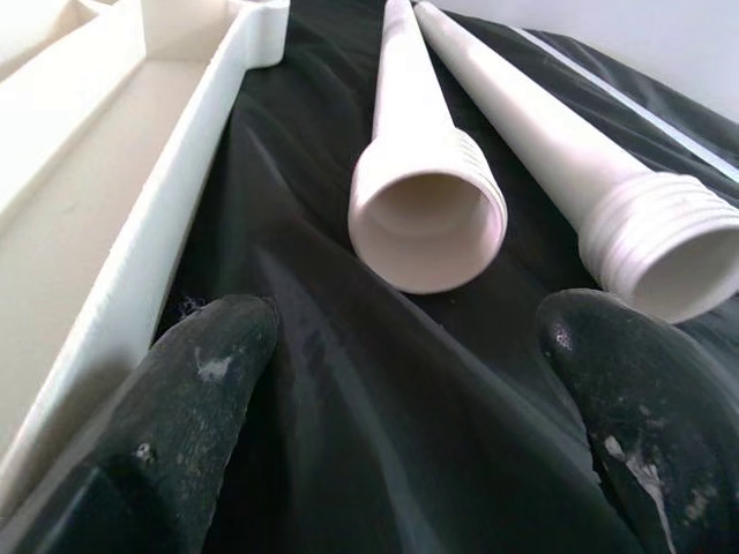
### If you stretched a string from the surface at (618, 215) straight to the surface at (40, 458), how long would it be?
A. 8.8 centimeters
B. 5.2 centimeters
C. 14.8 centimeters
C.

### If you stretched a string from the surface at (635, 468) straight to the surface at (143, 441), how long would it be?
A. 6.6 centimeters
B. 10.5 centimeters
A.

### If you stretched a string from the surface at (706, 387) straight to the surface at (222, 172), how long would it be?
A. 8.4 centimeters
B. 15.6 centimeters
B.

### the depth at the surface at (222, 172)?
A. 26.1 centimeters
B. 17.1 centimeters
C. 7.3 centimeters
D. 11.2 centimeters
B.

